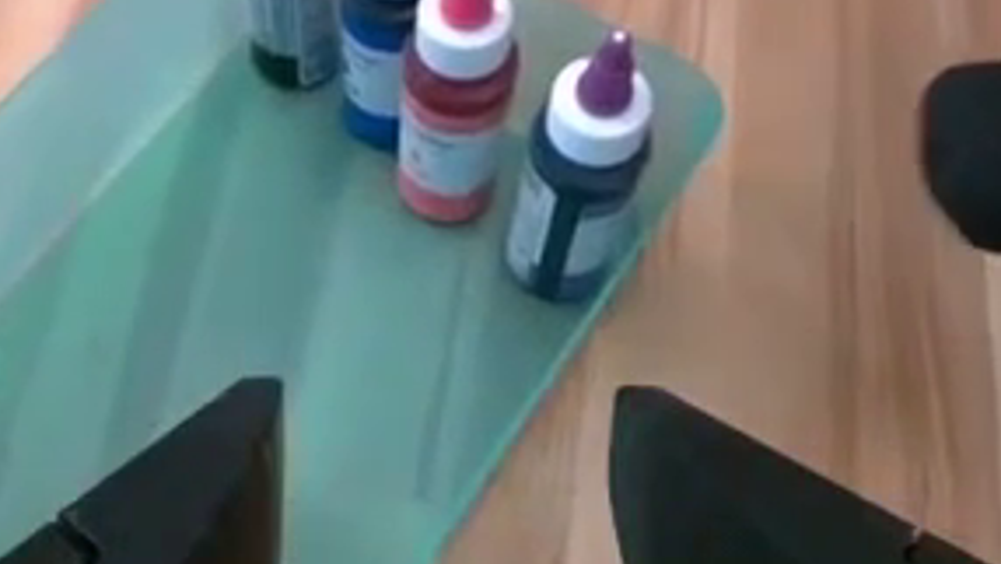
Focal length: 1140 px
the bottle located at (572, 232) grasp width (cm)	3.2
